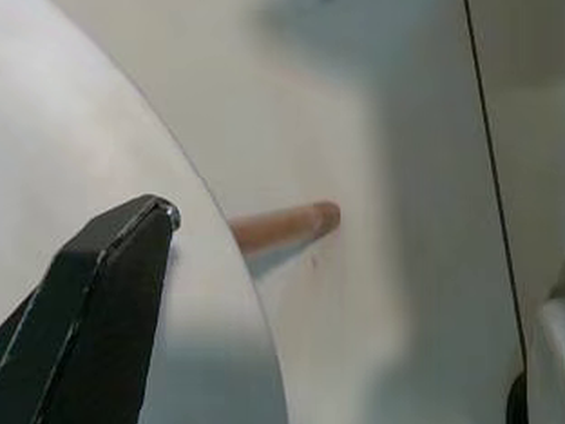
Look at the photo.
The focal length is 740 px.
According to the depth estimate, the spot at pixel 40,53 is 14 centimetres from the camera.
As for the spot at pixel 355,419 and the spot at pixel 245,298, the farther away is the spot at pixel 355,419.
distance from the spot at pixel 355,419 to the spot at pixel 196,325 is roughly 44 centimetres
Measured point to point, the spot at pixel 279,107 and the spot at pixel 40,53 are 43 centimetres apart.
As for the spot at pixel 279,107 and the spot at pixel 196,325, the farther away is the spot at pixel 279,107.
